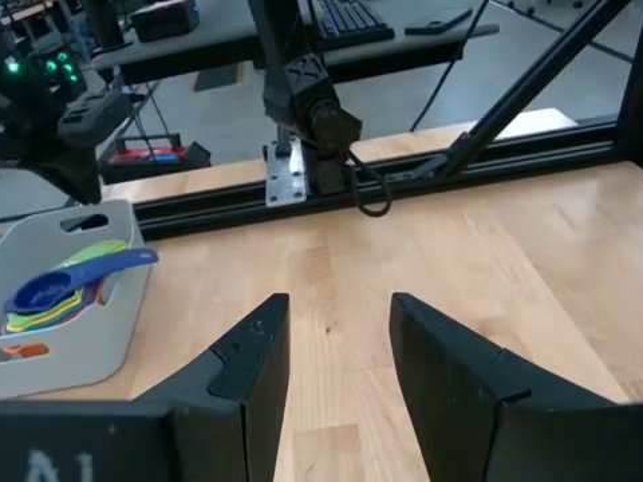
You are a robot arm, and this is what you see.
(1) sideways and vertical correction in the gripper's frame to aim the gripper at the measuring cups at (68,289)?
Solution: left by 21.2 centimetres / down by 10.9 centimetres
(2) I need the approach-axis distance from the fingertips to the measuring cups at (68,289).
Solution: 24.2 centimetres
